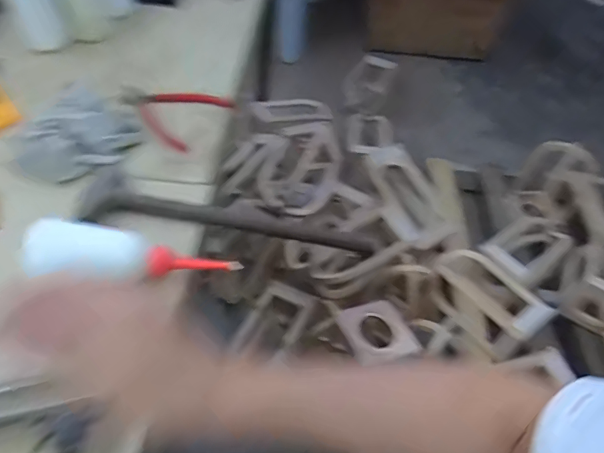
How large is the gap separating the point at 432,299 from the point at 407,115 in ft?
3.62

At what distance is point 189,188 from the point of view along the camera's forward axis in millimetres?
564

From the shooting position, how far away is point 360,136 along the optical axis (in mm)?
1583

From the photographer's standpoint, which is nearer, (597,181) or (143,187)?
(143,187)

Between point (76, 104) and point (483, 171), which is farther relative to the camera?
point (483, 171)

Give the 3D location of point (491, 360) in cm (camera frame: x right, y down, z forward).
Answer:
(41.9, 29.8, 108.9)

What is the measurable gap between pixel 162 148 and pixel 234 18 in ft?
1.26

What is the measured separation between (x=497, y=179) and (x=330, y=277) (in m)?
0.68

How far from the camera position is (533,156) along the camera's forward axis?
1.50 meters

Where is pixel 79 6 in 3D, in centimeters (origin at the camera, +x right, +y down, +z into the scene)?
(-32.8, -32.4, 72.4)

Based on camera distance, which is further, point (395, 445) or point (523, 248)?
point (523, 248)

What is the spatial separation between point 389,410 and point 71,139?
455mm

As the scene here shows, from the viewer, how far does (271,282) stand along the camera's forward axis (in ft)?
3.80

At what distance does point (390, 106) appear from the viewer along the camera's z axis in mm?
2049

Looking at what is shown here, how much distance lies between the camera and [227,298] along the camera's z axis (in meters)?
1.22

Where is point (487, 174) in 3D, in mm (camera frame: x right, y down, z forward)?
(544, -151, 1436)

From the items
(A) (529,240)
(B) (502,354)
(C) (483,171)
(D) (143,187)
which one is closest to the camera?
(D) (143,187)

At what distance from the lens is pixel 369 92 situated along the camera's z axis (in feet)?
6.57

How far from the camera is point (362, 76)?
1.92 metres

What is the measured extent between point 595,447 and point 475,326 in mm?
890

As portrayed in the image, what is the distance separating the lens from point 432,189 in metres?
1.22

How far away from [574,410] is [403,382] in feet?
0.33

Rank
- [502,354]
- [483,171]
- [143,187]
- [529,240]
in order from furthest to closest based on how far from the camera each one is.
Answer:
[483,171], [529,240], [502,354], [143,187]
